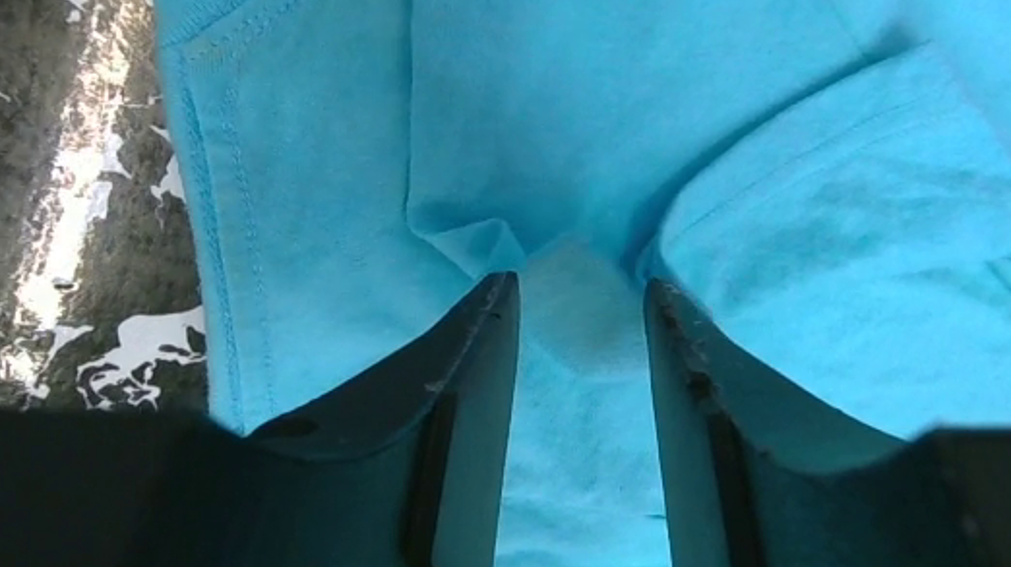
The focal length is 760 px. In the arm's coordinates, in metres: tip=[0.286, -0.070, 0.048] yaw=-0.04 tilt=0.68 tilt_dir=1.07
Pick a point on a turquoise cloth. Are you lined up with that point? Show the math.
Turquoise cloth: at (814, 31)
Where the gripper would land if lowered straight down: (538, 254)
Error right in the picture ≈ 0.073 m
Error up in the picture ≈ 0.051 m
Picture right, in the arm's axes = (cos(yaw), sin(yaw)) = (cos(-0.04), sin(-0.04)) = (0.999, -0.040)
Picture up, in the arm's axes = (-sin(yaw), cos(yaw)) = (0.040, 0.999)
Move = error right · picture right + error up · picture up = 0.073 · (0.999, -0.040) + 0.051 · (0.040, 0.999) = (0.075, 0.048) m
Target = tip + move = (0.286, -0.070) + (0.075, 0.048) = (0.361, -0.022) m
Length of the move = √(0.075² + 0.048²) = 0.089 m
Lined up (within 0.02 m)? 0.089 ≥ 0.02, so no
